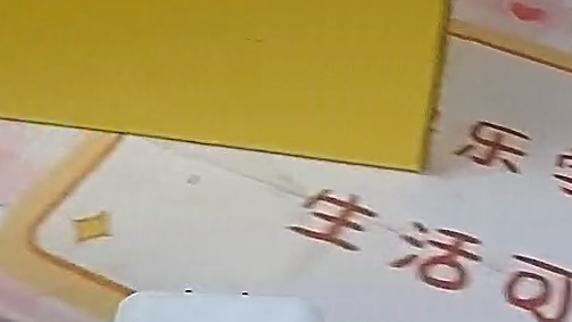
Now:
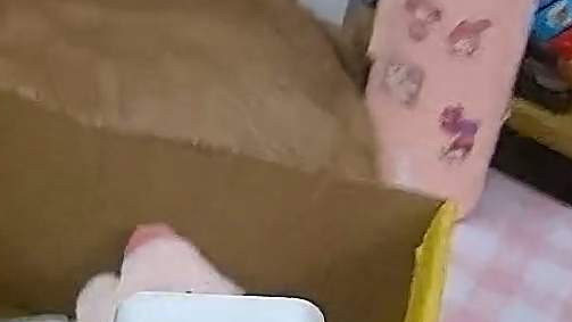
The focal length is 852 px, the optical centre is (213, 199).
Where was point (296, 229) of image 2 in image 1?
out of view
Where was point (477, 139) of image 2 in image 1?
out of view
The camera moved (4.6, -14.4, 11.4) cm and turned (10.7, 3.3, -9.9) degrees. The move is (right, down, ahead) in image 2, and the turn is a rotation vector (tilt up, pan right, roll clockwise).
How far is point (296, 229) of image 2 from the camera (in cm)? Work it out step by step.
In image 1: out of view, so can't triangulate
Depth by eye ≈ 31.4 cm
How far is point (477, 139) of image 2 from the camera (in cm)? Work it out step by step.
In image 1: out of view, so can't triangulate
Depth by eye ≈ 46.9 cm
